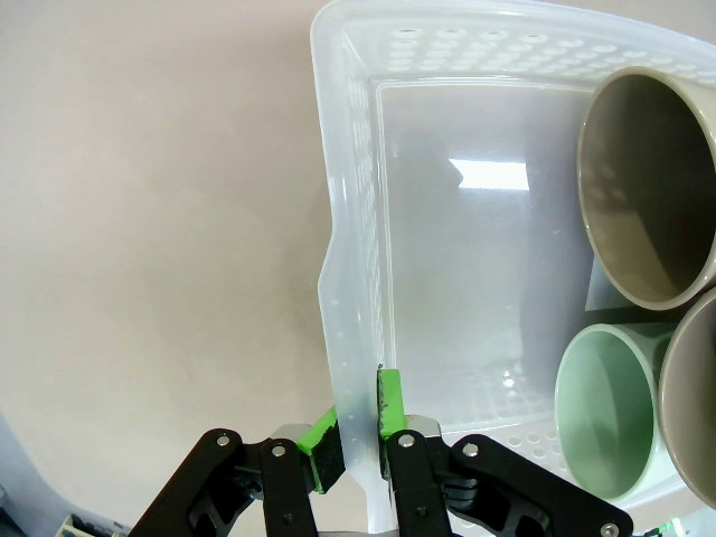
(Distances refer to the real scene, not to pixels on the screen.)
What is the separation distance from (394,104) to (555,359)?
159mm

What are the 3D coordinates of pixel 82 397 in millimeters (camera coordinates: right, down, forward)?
(-213, 96, 253)

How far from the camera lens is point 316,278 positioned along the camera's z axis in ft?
0.65

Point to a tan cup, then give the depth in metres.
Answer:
[649, 190], 0.144 metres

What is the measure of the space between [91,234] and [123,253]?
0.03 meters

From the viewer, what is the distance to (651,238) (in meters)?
0.15

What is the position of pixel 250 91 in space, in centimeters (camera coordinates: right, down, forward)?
(-4.8, -8.2, 16.4)

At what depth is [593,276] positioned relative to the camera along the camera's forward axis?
185mm

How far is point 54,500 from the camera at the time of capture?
343 mm

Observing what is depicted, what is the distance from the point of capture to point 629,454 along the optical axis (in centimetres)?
15.1

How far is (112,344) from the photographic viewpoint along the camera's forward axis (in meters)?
0.23

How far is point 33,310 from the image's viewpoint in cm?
22.4

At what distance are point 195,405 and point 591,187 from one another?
258 millimetres

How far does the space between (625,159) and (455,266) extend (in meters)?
0.09

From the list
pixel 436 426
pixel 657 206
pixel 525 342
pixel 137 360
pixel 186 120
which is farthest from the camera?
pixel 137 360

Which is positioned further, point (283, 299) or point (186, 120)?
point (283, 299)

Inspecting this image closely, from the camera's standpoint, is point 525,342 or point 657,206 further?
point 525,342

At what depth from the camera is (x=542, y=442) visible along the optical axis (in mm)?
220

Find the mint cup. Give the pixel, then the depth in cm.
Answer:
(604,408), 17.5 cm
